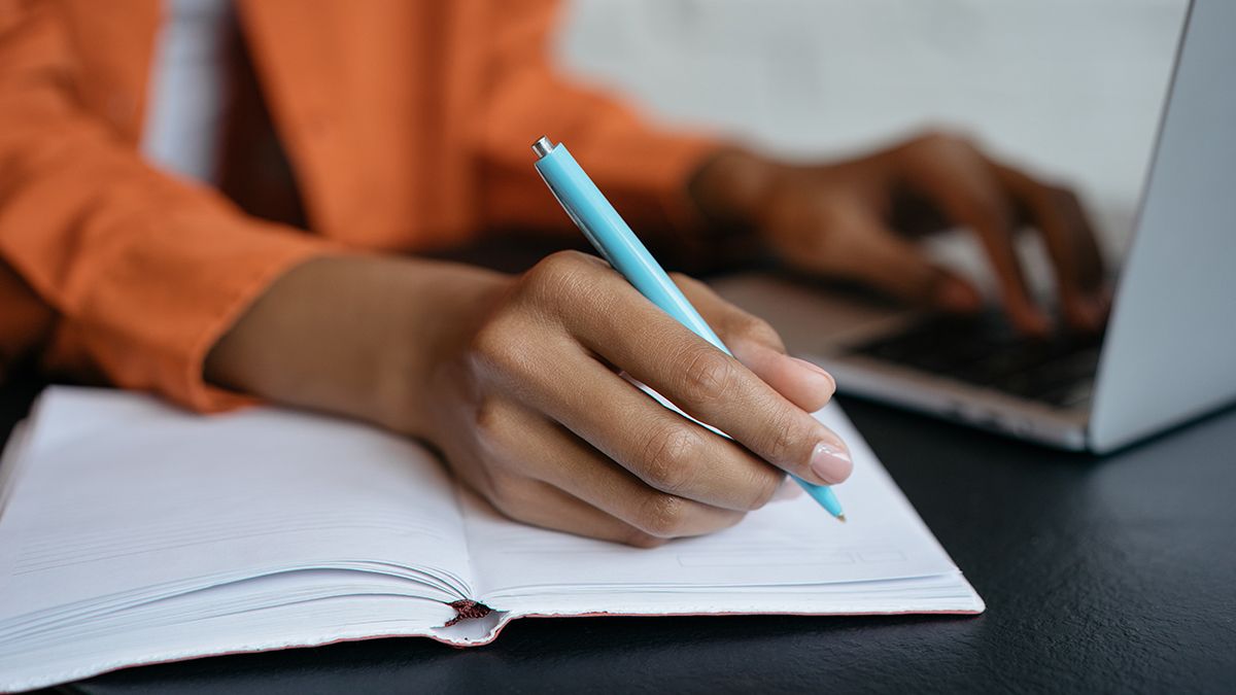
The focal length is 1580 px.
Q1. Give the 3D distance separating the blue pen at (632, 259) and the laptop keyboard at (997, 356).
A1. Approx. 22.7 cm

Q2. How far from point (1011, 505) is point (631, 433)?
A2. Approx. 15.2 cm

Q3. The laptop keyboard at (997, 356) is less than 30 cm from camera, true? Reply YES or NO.
A3. NO

Q4. How do point (950, 504) and point (631, 433) compare, which is closer to the camera?
A4. Point (631, 433)

Q5. Compare the blue pen at (632, 259) with point (217, 246): which one is closer to the camera?
A5. The blue pen at (632, 259)

Q6. I want to know how far point (1011, 505) is from the camera.
A6. Approx. 53.9 cm

Q7. Please compute the straight-line distance between point (950, 504) and point (217, 246).
A7. Approx. 29.5 cm

